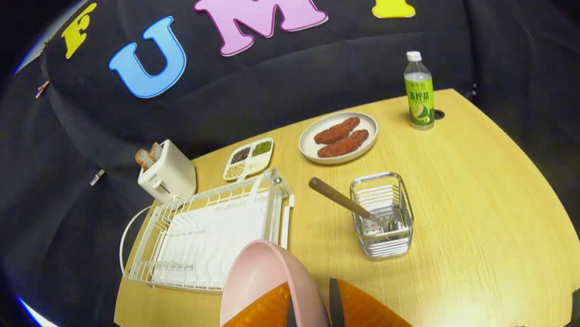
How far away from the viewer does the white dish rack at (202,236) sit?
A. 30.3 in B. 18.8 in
B
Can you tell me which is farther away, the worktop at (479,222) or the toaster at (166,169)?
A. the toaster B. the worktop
A
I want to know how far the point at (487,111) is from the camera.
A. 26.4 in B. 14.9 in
A
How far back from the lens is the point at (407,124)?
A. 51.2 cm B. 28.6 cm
A
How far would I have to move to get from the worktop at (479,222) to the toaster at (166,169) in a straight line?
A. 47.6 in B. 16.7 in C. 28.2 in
C
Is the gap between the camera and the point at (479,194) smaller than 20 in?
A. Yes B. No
A
